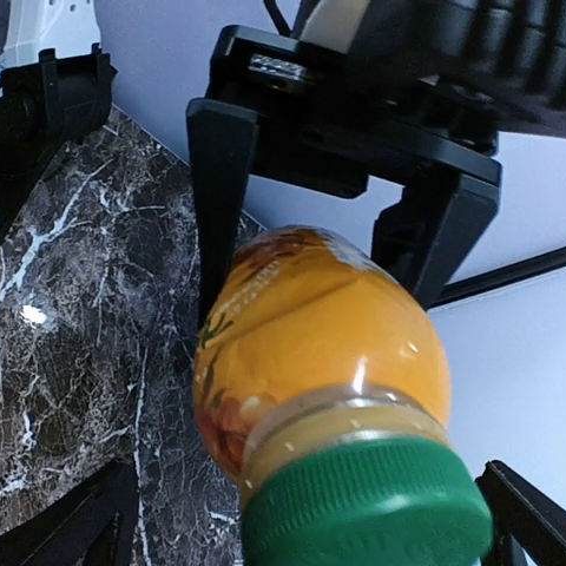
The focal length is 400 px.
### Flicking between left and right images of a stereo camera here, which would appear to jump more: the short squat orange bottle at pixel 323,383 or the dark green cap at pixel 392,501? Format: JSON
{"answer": "the dark green cap"}

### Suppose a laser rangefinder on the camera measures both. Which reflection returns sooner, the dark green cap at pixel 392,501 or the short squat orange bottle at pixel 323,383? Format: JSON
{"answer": "the dark green cap"}

